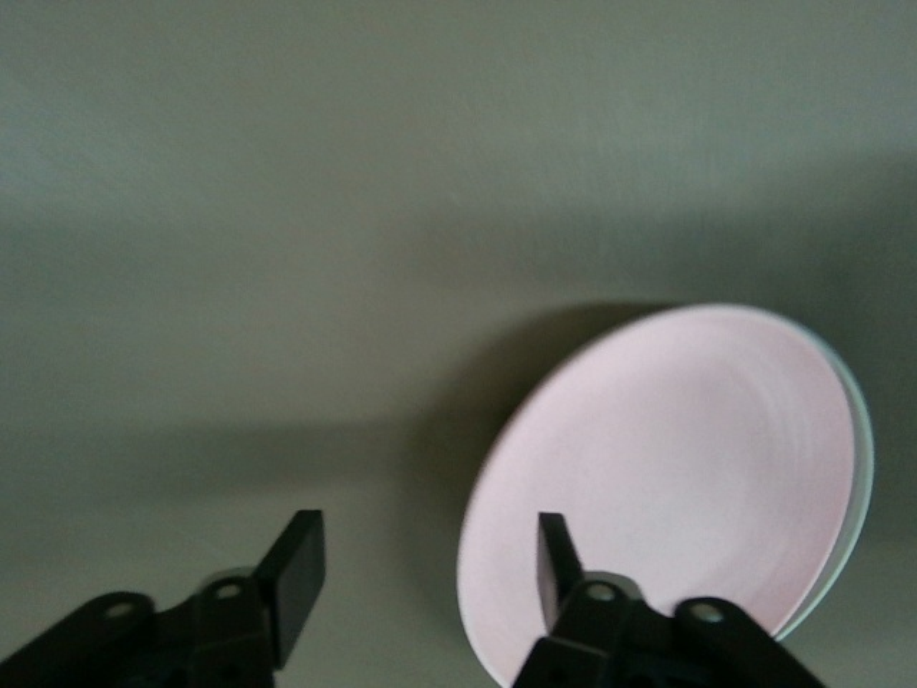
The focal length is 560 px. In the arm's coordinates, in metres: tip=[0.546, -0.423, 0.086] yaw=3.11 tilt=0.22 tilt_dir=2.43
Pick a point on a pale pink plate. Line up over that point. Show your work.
Pale pink plate: at (674, 475)
Spot straight below the gripper: (407, 452)
Gap right in the image ≈ 0.118 m
Gap up in the image ≈ -0.016 m
Image right, in the arm's axes = (cos(yaw), sin(yaw)) = (cos(3.11), sin(3.11)) = (-1.000, 0.032)
Image up, in the arm's axes = (-sin(yaw), cos(yaw)) = (-0.032, -1.000)
Move = gap right * image right + gap up * image up = 0.118 * (-1.000, 0.032) + (-0.016) * (-0.032, -1.000) = (-0.117, 0.020) m
Target = tip + move = (0.546, -0.423) + (-0.117, 0.020) = (0.429, -0.403) m
Distance to move = sqrt((-0.117)^2 + 0.020^2) = 0.119 m
Lined up to begin with (within 0.02 m)? 0.119 >= 0.02, so no
